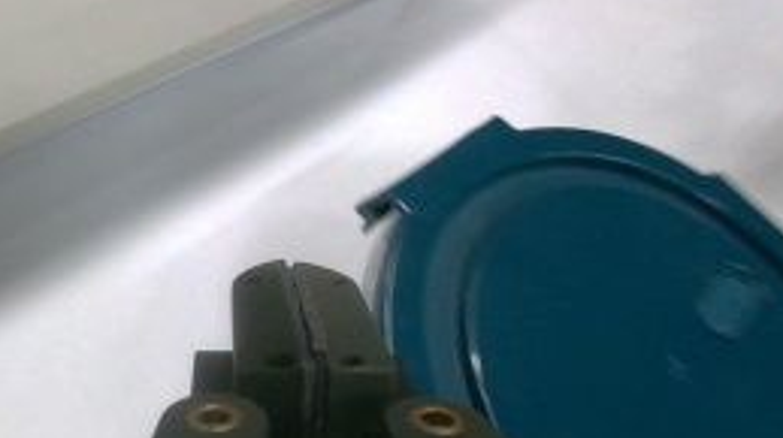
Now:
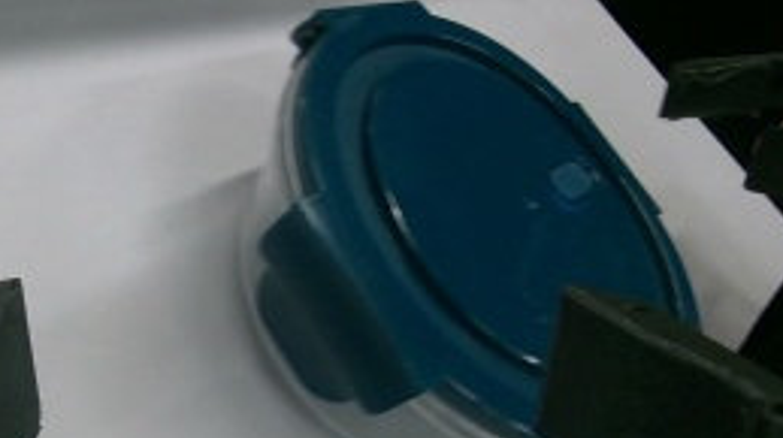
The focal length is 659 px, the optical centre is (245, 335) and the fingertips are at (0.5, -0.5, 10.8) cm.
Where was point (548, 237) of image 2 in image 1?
[705, 401]
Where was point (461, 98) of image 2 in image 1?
[570, 240]
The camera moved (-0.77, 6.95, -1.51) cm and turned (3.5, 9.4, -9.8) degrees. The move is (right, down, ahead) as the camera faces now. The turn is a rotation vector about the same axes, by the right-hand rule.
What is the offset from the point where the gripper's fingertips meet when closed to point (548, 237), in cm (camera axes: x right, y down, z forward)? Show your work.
In image 1: (705, 401)
Lens distortion: small
Corrected for the turn = (705, 401) rotated by (-3.5, -9.4, 9.8) degrees = (545, 497)
Parallax in y = 497 − 237 = 260 px
Pixels from centre = 497 − 335 = 162 px
Depth = (focal length × move down − pixels from centre × move ahead) ÷ parallax = (659 × 6.95 − 162 × (-1.51)) ÷ 260 = (4580.05 − (-244.62)) ÷ 260 = 4824.67 ÷ 260 = 18.6 cm
Right of the camera = (x − centre x) × depth ÷ focal length = (548 − 245) × 18.6 ÷ 659 = 8.6 cm
Down from the camera = (y − centre y) × depth ÷ focal length = (237 − 335) × 18.6 ÷ 659 = -2.8 cm
From the fingertips = (right, down, depth) − fingertips = (8.6, -2.8, 18.6) − (0.5, -0.5, 10.8) = (8.1, -2.3, 7.8) cm
Would the fingertips close on that exact spot? no
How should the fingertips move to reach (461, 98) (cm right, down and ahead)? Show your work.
In image 1: (570, 240)
Lens distortion: small
Corrected for the turn = (570, 240) rotated by (-3.5, -9.4, 9.8) degrees = (451, 329)
Parallax in y = 329 − 98 = 231 px
Pixels from centre = 329 − 335 = -6 px
Depth = (focal length × move down − pixels from centre × move ahead) ÷ parallax = (659 × 6.95 − (-6) × (-1.51)) ÷ 231 = (4580.05 − 9.06) ÷ 231 = 4570.99 ÷ 231 = 19.8 cm
Right of the camera = (x − centre x) × depth ÷ focal length = (461 − 245) × 19.8 ÷ 659 = 6.5 cm
Down from the camera = (y − centre y) × depth ÷ focal length = (98 − 335) × 19.8 ÷ 659 = -7.1 cm
From the fingertips = (right, down, depth) − fingertips = (6.5, -7.1, 19.8) − (0.5, -0.5, 10.8) = (6.0, -6.6, 9.0) cm
Would the fingertips close on that exact spot? no
